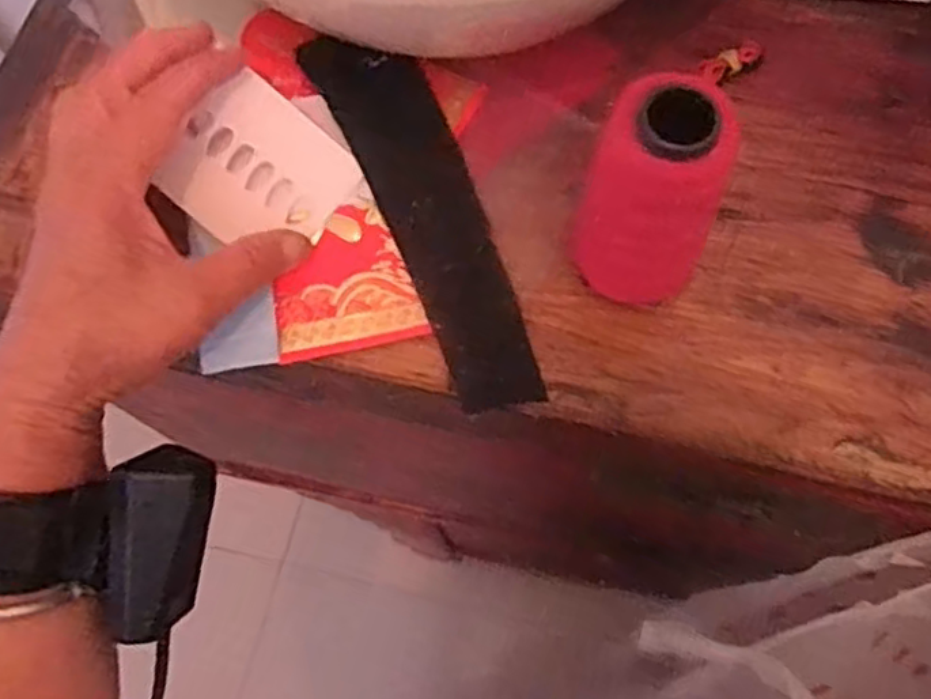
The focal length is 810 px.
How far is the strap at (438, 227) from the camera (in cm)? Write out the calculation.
Endpoints: (345, 42), (521, 407)
Physical size ≈ 17.5 cm
Apparent size = sqrt((521 - 345)^2 + (407 - 42)^2) = 405 px
Distance = focal length * physical size / apparent size = 810 * 17.5 / 405 = 35.0 cm
